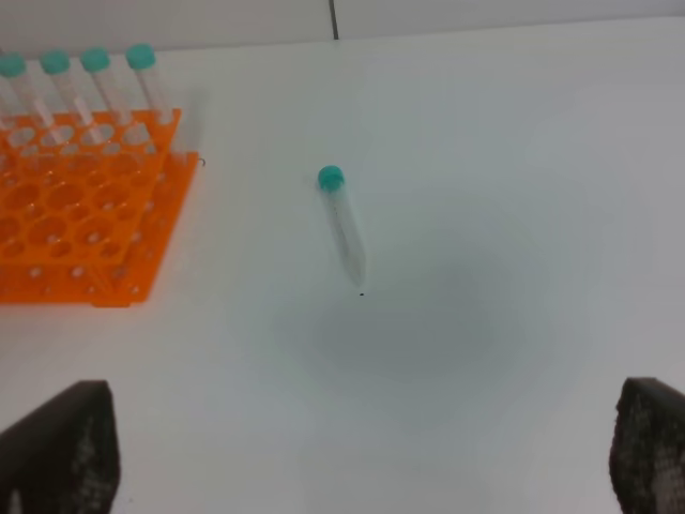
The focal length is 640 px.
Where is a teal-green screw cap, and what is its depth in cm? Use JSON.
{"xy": [141, 54], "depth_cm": 50.3}
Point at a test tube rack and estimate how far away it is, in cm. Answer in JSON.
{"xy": [89, 211], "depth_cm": 49.9}
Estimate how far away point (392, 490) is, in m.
0.378
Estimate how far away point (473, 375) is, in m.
0.421
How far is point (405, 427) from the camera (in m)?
0.403
